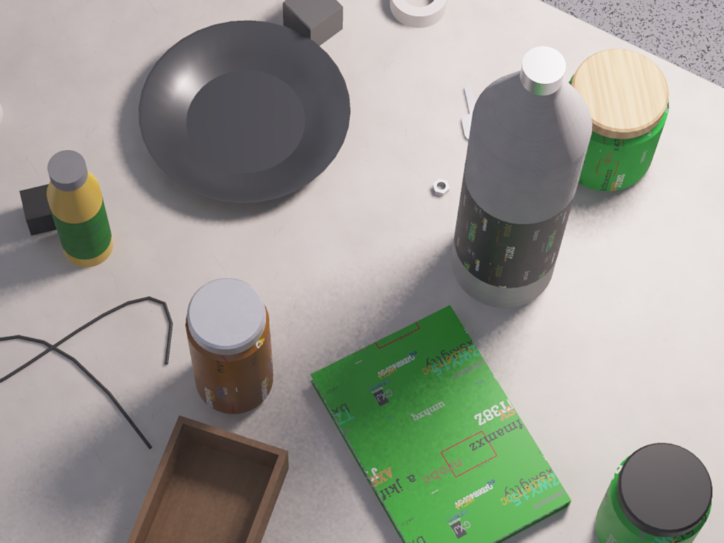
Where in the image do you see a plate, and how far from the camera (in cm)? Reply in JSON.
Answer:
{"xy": [244, 111], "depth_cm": 154.1}

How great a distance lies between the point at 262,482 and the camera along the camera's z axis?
139.5 centimetres

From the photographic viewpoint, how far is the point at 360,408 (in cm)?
141.1

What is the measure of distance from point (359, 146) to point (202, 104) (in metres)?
0.144

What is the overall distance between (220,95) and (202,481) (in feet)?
1.172

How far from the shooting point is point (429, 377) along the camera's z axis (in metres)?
1.424

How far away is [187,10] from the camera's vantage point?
62.60 inches

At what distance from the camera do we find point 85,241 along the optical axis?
143.4 cm

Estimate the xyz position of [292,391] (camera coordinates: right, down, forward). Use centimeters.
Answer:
(-5.7, 9.8, 143.3)

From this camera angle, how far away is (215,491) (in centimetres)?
139.2

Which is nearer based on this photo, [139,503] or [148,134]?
[139,503]

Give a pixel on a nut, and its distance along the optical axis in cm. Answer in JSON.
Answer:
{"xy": [442, 183], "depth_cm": 151.4}

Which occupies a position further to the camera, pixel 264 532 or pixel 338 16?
pixel 338 16

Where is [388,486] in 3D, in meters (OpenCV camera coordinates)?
(0.021, 0.170, 1.383)

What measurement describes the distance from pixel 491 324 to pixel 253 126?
0.905 ft

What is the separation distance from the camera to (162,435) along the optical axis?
4.639ft

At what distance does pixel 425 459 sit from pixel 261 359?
159 mm

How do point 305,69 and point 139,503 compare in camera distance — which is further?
point 305,69

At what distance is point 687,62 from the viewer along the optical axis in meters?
2.372
